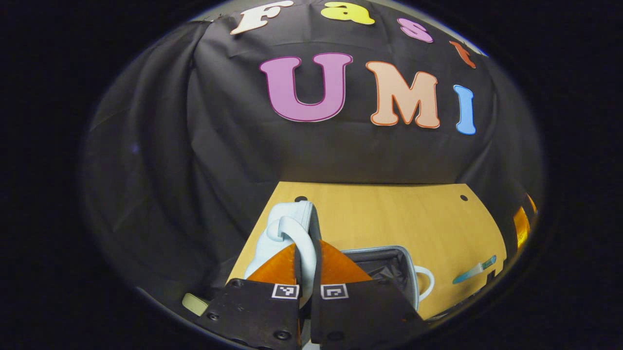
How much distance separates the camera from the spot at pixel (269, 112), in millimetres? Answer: Along the camera's viewing axis, the spot at pixel (269, 112) is 544 mm out.
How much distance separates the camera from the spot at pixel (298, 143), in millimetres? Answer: Along the camera's viewing axis, the spot at pixel (298, 143) is 628 mm out.
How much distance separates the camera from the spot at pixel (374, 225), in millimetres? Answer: Along the camera's viewing axis, the spot at pixel (374, 225) is 499 mm out.
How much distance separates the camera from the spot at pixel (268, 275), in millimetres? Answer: Along the camera's viewing axis, the spot at pixel (268, 275) is 77 mm out.
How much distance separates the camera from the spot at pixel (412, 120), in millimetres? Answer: Along the camera's viewing axis, the spot at pixel (412, 120) is 499 mm out.
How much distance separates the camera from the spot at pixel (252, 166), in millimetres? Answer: Along the camera's viewing axis, the spot at pixel (252, 166) is 725 mm out.
